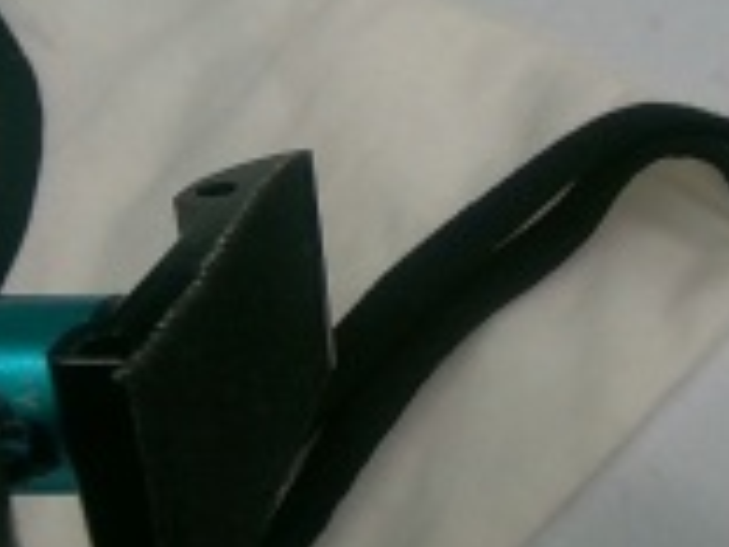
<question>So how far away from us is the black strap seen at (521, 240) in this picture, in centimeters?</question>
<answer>16.9 cm.</answer>
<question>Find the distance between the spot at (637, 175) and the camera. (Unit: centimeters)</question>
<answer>17.7 cm.</answer>
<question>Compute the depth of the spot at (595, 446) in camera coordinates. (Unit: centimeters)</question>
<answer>15.0 cm.</answer>
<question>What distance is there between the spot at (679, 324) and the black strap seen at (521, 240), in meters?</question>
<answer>0.030 m.</answer>
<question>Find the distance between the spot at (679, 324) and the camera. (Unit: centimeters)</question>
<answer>15.9 cm.</answer>
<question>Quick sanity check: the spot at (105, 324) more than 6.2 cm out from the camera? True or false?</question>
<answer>True.</answer>
